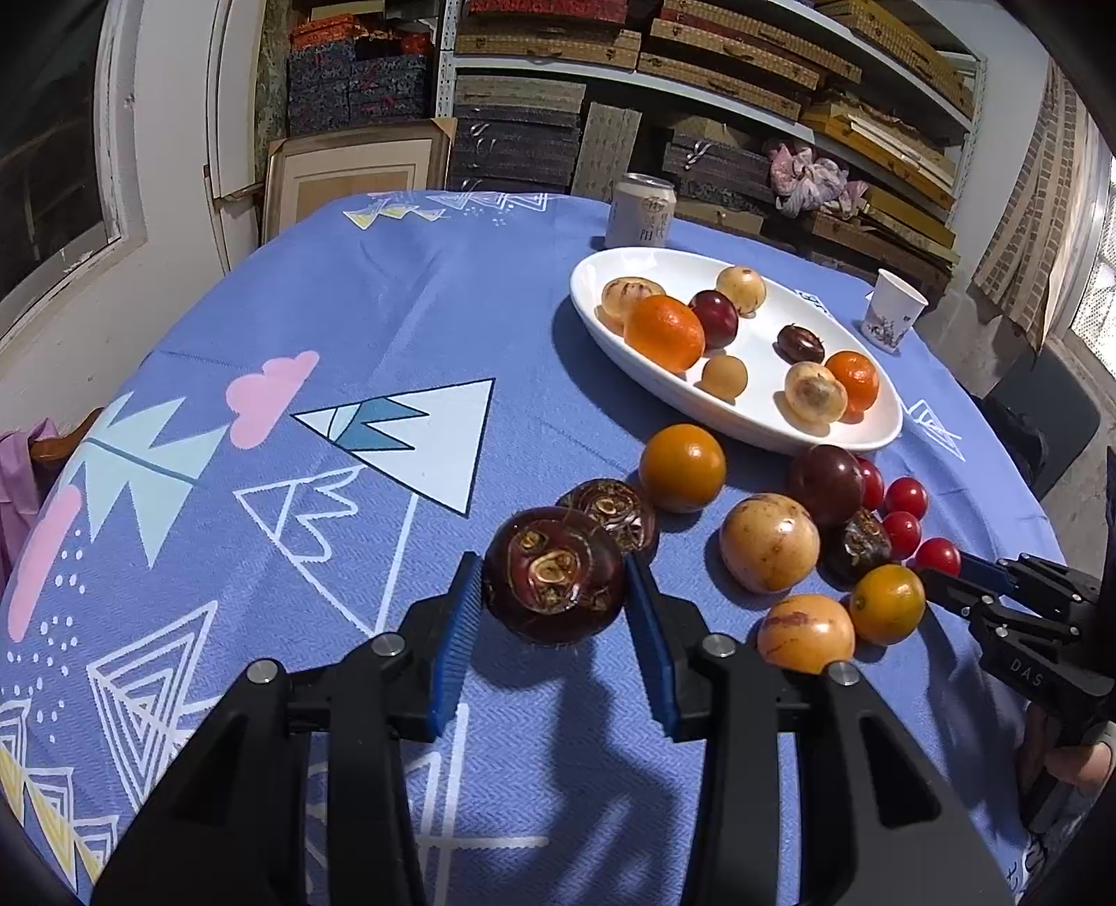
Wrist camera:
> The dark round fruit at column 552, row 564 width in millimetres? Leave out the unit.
38
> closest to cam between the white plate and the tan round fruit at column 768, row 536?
tan round fruit
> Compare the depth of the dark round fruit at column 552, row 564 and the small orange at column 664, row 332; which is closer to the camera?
dark round fruit
